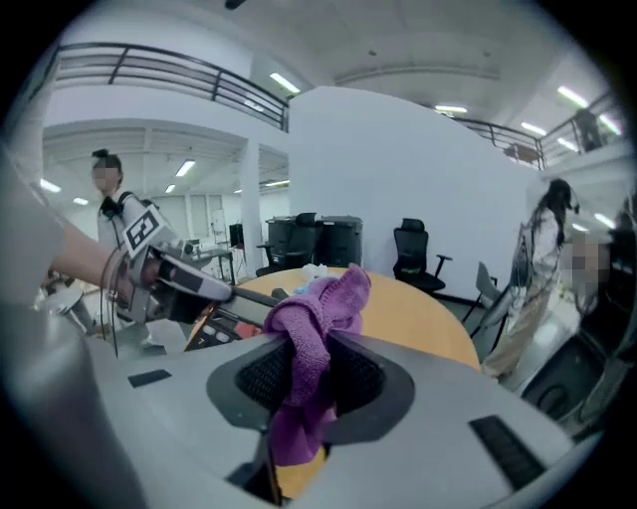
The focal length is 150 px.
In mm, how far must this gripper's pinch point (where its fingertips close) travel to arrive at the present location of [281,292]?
465

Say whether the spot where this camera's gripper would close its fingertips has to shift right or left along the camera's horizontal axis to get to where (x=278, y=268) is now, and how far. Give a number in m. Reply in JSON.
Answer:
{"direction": "left", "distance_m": 0.440}

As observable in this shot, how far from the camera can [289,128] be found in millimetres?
2470

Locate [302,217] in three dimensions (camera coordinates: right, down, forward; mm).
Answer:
(-152, -481, 1816)

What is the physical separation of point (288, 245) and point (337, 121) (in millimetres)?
2192

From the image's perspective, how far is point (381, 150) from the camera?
1.797 meters

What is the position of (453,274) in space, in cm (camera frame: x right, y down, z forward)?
(201.2, 27.3, 170.9)

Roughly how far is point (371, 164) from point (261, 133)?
1873 millimetres

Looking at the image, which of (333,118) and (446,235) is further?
(333,118)

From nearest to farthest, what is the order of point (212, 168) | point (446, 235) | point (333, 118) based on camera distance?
point (446, 235) < point (333, 118) < point (212, 168)

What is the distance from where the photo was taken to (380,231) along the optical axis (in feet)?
6.908

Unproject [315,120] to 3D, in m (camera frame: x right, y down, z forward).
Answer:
(0.012, -2.422, 2.146)

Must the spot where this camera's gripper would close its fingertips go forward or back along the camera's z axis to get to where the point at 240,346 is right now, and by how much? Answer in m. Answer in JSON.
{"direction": "back", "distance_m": 0.035}

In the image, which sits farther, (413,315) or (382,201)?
(382,201)

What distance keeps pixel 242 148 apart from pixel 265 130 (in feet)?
1.735

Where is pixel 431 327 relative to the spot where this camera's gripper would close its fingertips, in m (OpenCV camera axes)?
(0.432, 0.207, 0.327)

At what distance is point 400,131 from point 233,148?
306.3 cm

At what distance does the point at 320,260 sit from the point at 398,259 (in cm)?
96.6

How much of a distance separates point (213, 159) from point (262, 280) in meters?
3.723

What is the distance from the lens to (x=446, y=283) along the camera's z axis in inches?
70.14

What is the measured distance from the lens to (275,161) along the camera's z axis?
3.543 m

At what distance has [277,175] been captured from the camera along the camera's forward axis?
4.482 m

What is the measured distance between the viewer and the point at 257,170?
215.9 centimetres

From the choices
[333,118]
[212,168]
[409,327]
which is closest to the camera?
[409,327]

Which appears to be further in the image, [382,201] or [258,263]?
[258,263]

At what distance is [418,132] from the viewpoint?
147.2cm

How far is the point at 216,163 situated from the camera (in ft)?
9.811
